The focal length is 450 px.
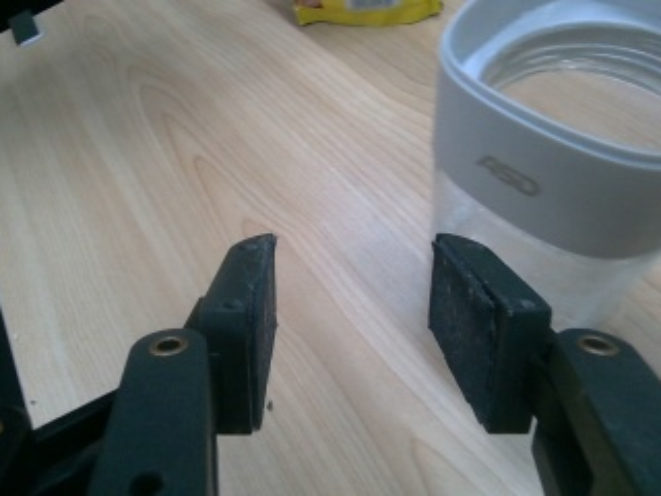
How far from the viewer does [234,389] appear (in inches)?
2.88

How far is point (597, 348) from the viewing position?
0.229 ft

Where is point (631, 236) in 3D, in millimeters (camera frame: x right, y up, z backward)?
(71, 3, -108)

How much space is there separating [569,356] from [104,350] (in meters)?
0.197

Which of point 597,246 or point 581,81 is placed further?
point 581,81

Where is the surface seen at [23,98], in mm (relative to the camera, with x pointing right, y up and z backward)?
(-224, 110, -320)

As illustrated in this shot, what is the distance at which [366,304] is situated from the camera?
0.193 metres

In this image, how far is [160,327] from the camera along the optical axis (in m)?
0.204

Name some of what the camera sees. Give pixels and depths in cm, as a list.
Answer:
- container (595, 156): 9.3 cm

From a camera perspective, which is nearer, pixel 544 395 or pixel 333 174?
pixel 544 395

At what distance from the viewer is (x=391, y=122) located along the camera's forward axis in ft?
0.809

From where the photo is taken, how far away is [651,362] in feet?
0.539

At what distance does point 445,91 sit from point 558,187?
37 millimetres

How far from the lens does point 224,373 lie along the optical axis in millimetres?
72

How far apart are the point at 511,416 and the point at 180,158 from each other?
23.1 cm

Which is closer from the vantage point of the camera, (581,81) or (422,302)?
(422,302)

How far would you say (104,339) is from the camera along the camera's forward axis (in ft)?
0.674
